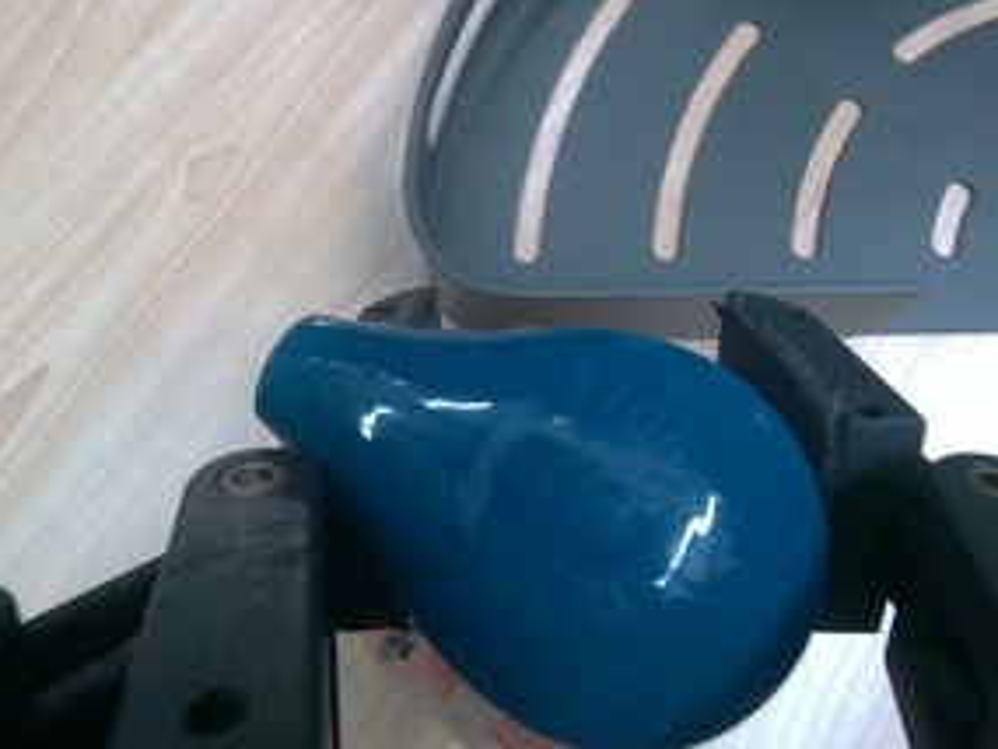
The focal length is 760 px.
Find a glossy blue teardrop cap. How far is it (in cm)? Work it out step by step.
Position in the image: (569, 477)
Edges: (357, 528), (826, 546)
Size in the image = √((826 - 357)² + (546 - 528)²) = 469 px
Real size ≈ 4.7 cm
Depth = focal length × real size / size in the image = 760 × 4.7 / 469 = 7.6 cm
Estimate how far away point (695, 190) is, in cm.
22.6
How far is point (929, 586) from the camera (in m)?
0.072
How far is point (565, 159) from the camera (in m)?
0.230
